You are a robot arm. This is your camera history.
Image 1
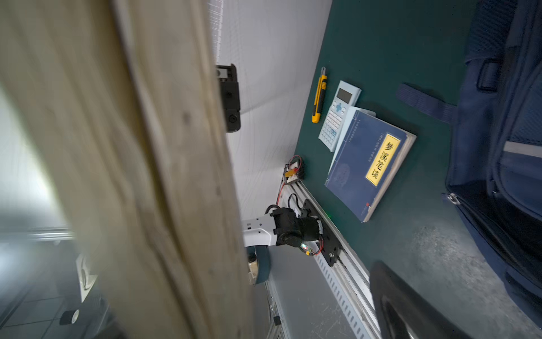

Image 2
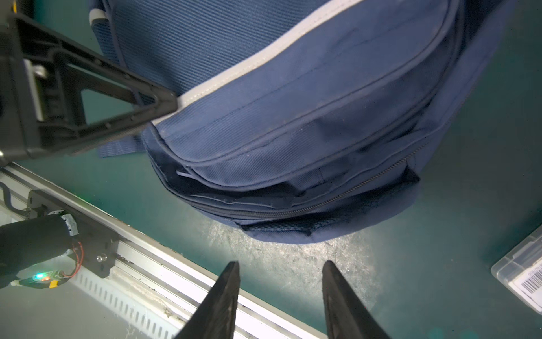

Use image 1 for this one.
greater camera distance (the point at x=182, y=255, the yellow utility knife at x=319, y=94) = The yellow utility knife at x=319, y=94.
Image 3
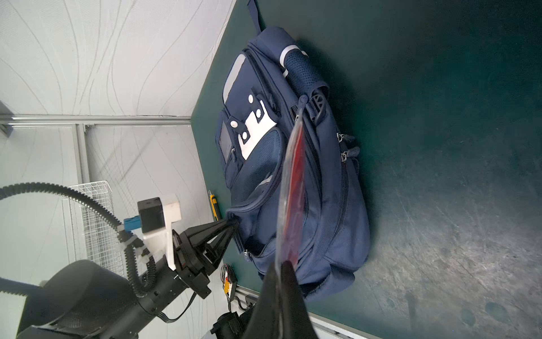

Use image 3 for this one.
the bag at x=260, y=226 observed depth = 34.7 cm.
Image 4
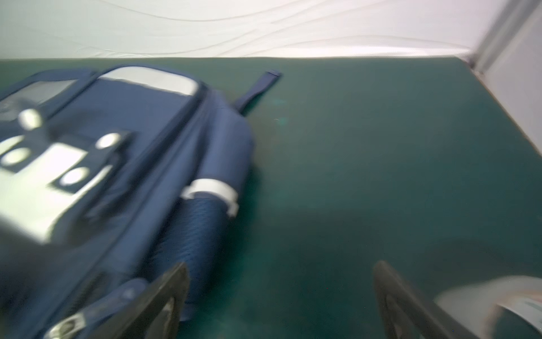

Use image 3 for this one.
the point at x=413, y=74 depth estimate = 22.2 cm.
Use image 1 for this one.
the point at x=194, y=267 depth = 6.6 cm.
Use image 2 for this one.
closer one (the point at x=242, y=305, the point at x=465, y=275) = The point at x=465, y=275.
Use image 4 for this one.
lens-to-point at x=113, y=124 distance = 18.3 cm.
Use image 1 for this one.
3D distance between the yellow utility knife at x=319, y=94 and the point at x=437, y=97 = 34.0 cm.
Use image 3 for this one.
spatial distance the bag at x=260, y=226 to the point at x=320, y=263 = 11.9 cm.
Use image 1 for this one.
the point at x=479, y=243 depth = 21.2 cm.
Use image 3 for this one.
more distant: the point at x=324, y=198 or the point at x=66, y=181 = The point at x=66, y=181.
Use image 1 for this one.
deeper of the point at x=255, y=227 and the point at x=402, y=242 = The point at x=255, y=227.
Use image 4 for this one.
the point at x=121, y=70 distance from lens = 22.9 cm.
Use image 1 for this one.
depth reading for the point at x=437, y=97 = 30.7 cm.
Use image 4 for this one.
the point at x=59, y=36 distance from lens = 42.6 cm.
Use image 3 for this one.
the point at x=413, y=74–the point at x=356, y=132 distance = 9.3 cm.
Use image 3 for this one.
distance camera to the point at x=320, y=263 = 28.8 cm.
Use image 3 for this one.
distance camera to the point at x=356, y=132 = 28.5 cm.
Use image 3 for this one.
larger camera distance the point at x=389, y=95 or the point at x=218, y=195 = The point at x=218, y=195.
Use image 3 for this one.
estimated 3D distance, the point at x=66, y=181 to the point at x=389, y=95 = 96.1 cm.
